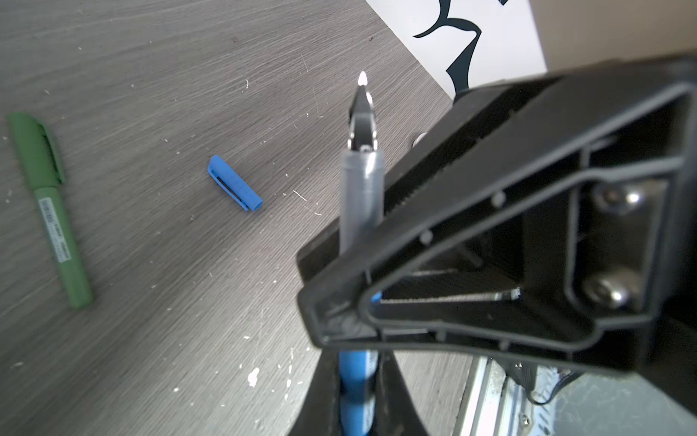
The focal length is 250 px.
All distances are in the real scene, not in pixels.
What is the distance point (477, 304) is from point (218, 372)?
0.654 feet

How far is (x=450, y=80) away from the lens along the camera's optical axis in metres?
0.519

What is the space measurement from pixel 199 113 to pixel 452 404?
379 millimetres

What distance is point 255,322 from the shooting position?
8.36 inches

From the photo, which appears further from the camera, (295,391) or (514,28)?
(514,28)

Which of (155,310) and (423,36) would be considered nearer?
(155,310)

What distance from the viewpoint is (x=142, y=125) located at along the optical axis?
0.732 feet

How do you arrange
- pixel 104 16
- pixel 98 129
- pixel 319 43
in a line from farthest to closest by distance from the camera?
pixel 319 43 > pixel 104 16 > pixel 98 129

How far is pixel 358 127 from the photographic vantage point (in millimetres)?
61

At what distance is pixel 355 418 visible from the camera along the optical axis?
0.216 feet

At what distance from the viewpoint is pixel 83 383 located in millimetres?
163

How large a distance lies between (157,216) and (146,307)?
65 mm

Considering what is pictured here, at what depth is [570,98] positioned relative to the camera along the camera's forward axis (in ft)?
0.157

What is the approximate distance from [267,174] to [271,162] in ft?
0.046

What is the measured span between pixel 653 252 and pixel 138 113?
0.317 meters

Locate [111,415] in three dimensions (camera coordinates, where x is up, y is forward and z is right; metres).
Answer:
(-0.113, 0.163, -0.146)

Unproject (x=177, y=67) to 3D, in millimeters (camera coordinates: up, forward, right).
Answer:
(143, 254, -173)

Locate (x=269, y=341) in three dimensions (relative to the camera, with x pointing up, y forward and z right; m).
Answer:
(-0.095, 0.213, -0.065)

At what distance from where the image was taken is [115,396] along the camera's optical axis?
167mm

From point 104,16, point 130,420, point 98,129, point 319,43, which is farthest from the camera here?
point 319,43

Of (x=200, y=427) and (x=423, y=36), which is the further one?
(x=423, y=36)

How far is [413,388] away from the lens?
254 millimetres

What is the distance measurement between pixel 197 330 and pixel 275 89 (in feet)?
0.816
